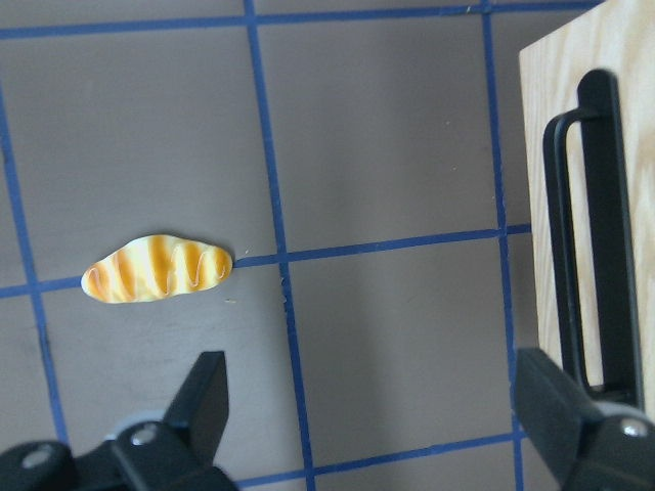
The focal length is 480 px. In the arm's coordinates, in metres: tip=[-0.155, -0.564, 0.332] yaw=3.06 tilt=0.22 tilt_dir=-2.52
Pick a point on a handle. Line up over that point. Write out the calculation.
Handle: at (604, 224)
Spot straight below the gripper: (299, 263)
Offset right in the picture ≈ 0.183 m
Offset up in the picture ≈ 0.040 m
Picture right, in the arm's axes = (cos(yaw), sin(yaw)) = (cos(3.06), sin(3.06)) = (-0.997, 0.082)
Picture up, in the arm's axes = (-sin(yaw), cos(yaw)) = (-0.082, -0.997)
Move = offset right × picture right + offset up × picture up = 0.183 × (-0.997, 0.082) + 0.040 × (-0.082, -0.997) = (-0.186, -0.025) m
Goal = tip + move = (-0.155, -0.564) + (-0.186, -0.025) = (-0.341, -0.589) m
Length of the move = √((-0.186)² + (-0.025)²) = 0.188 m
Lined up already (within 0.02 m)? 0.188 ≥ 0.02, so no
